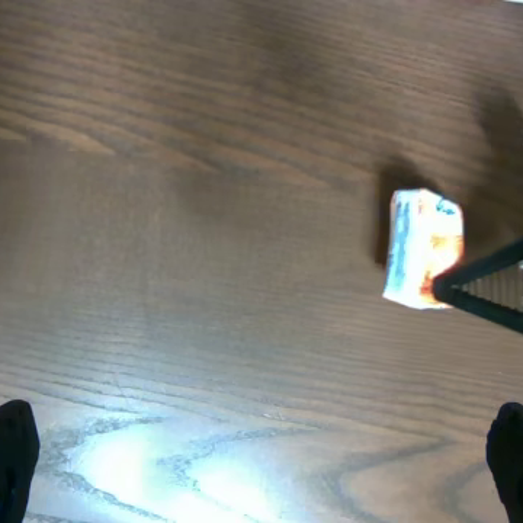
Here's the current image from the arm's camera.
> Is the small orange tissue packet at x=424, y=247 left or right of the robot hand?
right
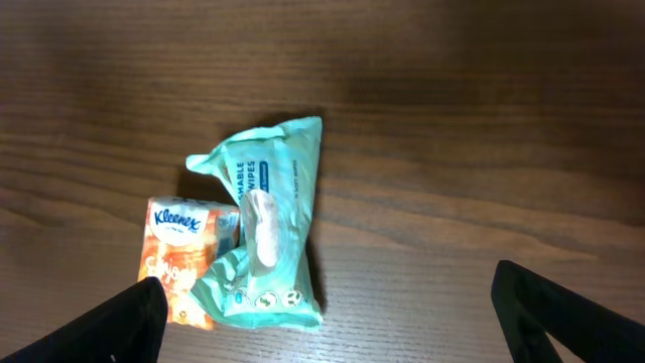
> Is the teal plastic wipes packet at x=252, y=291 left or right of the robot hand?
left
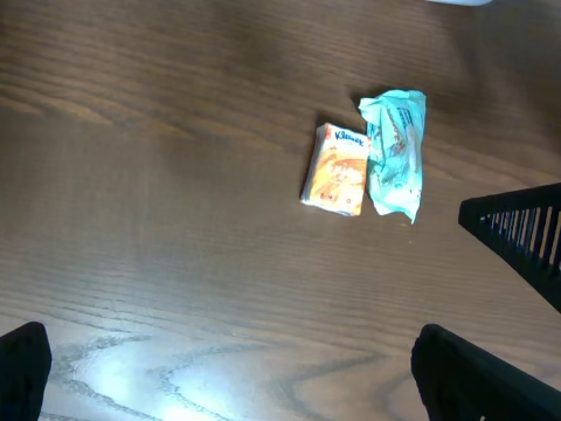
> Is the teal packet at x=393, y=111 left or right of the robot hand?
right
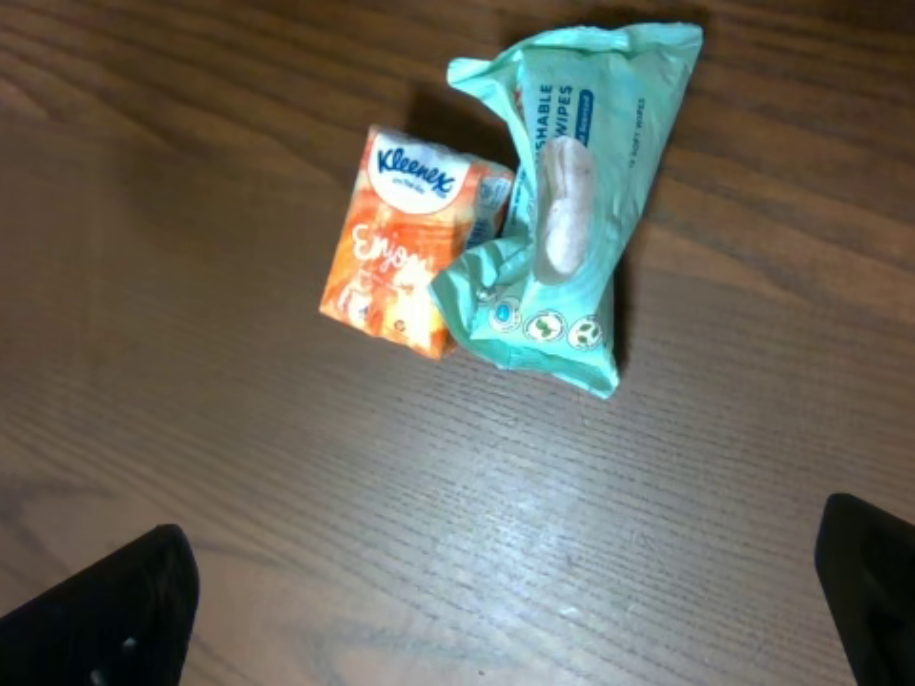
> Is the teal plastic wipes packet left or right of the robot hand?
right
